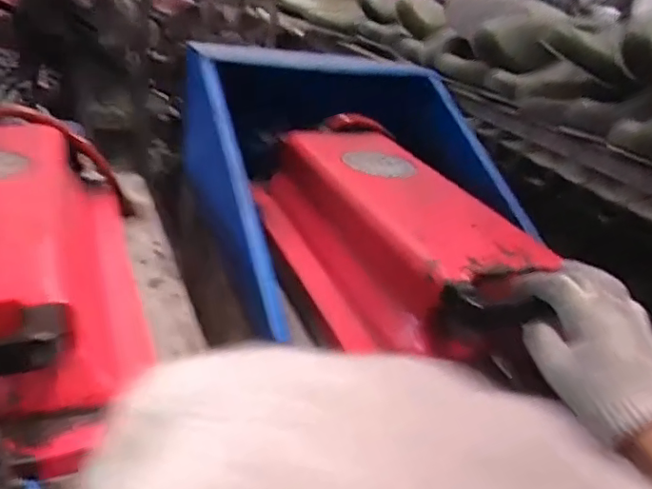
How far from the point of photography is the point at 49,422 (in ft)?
1.338

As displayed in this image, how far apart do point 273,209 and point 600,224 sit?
73.1 cm

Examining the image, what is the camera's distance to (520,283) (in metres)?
0.492

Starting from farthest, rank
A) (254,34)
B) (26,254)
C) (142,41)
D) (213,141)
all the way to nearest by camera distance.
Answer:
(254,34) → (142,41) → (213,141) → (26,254)

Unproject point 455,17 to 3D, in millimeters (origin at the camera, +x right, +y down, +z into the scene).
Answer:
(223, -392, 993)

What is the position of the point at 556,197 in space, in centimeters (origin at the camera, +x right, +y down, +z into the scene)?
(53.6, -11.0, 133.9)

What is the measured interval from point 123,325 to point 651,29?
0.731 meters

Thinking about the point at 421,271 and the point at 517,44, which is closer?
the point at 421,271

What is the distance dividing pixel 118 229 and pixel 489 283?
45.3cm

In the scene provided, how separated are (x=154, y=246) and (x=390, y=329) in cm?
36.5

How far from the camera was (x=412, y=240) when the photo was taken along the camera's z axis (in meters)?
0.553

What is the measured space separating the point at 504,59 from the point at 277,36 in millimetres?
1339

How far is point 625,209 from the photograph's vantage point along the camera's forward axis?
101.2 cm

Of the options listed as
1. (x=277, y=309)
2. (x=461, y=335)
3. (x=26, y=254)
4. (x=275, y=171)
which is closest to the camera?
(x=26, y=254)

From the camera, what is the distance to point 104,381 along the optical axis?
424mm

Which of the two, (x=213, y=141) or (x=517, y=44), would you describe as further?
(x=517, y=44)

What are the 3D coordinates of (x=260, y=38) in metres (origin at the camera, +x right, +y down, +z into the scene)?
(-0.248, -0.778, 2.175)

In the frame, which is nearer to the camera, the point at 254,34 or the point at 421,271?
the point at 421,271

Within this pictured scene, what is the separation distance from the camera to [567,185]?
1.249 m

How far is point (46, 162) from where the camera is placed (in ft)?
2.034

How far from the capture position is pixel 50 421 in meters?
0.409

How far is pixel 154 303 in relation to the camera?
0.651 metres

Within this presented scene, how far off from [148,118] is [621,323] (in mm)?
1810
